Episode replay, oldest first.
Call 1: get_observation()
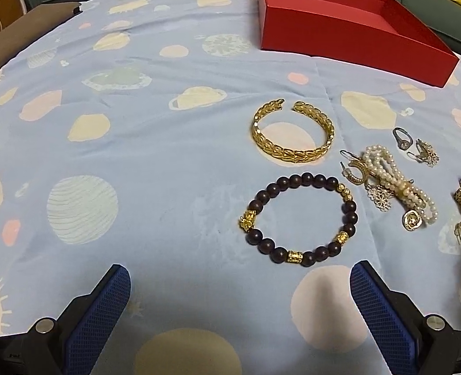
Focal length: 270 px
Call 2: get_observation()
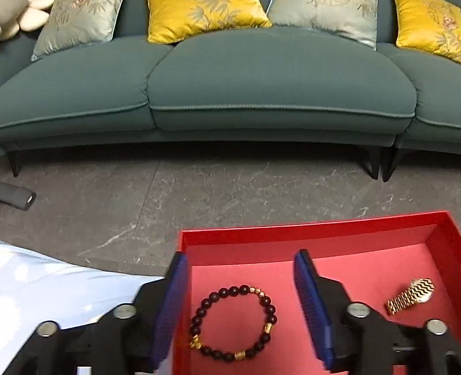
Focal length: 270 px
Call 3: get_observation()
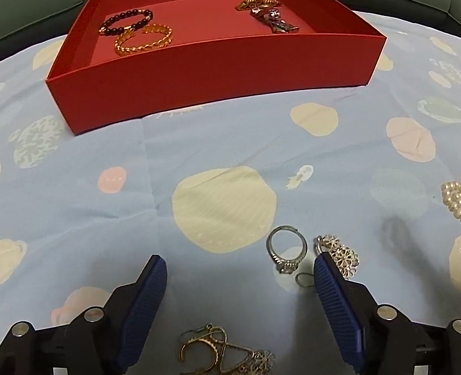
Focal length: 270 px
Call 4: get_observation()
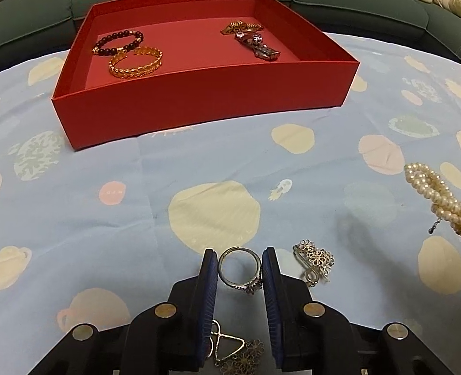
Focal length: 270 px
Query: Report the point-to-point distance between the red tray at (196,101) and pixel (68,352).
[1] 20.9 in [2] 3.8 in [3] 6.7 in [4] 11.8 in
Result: 3
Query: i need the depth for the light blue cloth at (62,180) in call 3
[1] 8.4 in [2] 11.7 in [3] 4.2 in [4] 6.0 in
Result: 4
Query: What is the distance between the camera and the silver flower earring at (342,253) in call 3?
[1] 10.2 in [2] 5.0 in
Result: 2
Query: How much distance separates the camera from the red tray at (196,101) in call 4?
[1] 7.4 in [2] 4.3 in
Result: 1
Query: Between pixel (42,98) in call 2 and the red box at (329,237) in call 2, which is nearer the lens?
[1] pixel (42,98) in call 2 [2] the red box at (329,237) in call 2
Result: 2
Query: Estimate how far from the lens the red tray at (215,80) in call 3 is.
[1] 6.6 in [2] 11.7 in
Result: 1
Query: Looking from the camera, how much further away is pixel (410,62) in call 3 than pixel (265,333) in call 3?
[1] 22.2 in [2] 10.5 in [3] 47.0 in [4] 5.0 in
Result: 4
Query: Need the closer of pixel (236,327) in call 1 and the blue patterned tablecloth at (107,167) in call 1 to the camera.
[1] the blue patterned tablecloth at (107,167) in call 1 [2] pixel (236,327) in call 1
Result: 2
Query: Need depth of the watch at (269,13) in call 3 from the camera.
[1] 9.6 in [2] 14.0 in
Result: 1
